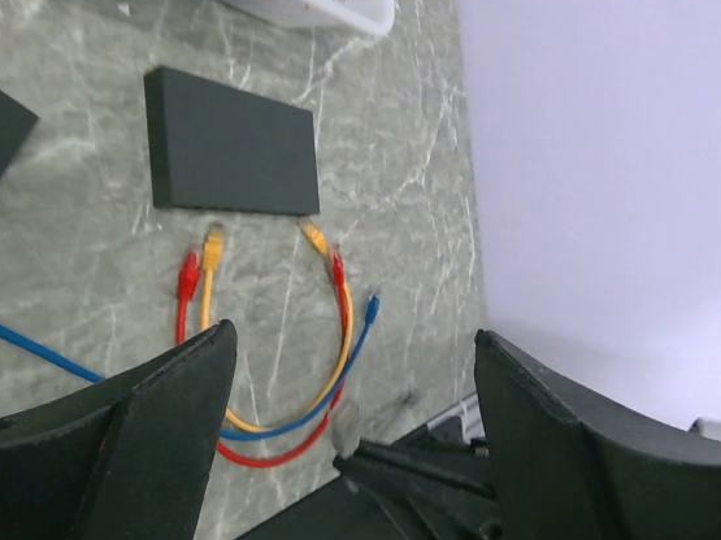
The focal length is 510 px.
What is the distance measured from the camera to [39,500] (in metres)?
0.064

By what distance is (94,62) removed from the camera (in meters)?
0.351

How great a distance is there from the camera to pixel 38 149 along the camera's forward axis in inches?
12.54

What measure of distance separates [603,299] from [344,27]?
534mm

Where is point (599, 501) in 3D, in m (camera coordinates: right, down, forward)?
(0.032, 0.031, 0.067)

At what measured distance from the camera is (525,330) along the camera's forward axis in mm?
839

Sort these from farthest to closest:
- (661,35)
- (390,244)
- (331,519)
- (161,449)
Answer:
(661,35) → (390,244) → (331,519) → (161,449)

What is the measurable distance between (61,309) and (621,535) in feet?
1.119

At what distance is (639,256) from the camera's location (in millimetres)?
729

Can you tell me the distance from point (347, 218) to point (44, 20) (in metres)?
0.318

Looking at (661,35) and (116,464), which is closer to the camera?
(116,464)

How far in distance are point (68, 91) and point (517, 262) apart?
0.685m

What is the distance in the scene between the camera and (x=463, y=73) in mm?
847

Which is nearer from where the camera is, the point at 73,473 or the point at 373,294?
the point at 73,473

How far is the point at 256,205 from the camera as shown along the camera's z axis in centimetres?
42.6

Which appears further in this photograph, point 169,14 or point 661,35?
point 661,35

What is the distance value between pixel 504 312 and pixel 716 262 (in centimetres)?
31.3

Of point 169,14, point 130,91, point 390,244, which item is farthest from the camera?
point 390,244

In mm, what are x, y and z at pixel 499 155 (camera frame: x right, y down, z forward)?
(233, -192, 849)

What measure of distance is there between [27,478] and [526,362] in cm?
9.3

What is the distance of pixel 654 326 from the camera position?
723 mm

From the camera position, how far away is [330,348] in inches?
20.63

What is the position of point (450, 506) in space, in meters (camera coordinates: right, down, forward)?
(0.040, 0.105, 0.221)
